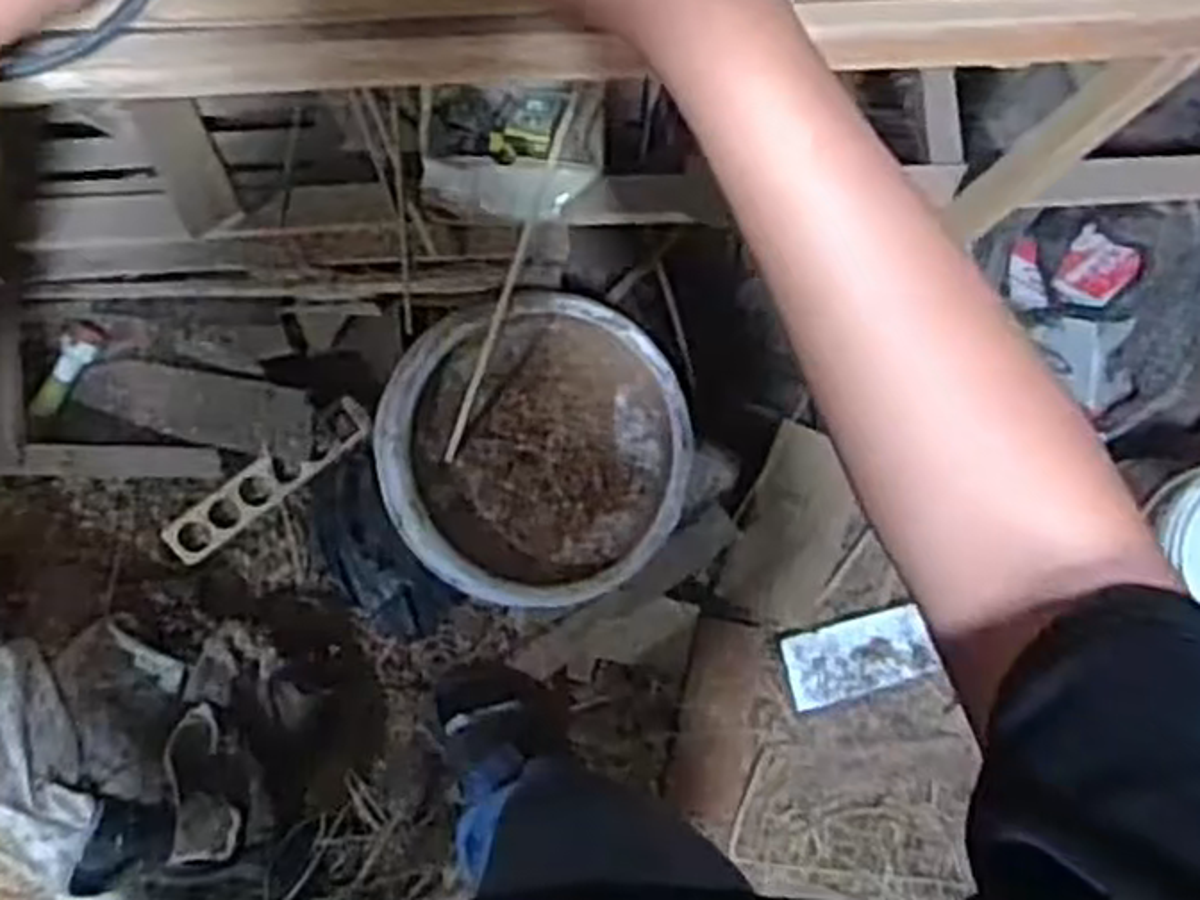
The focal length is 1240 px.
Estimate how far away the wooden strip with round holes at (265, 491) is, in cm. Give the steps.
Opposite edges: (171, 554), (364, 408)
True size ≈ 29.0 cm
Size in pixels = sqrt((364 - 171)^2 + (554 - 408)^2) = 242 px
Distance from the camera = focal length * true size / size in pixels = 1240 * 29.0 / 242 = 148.6 cm
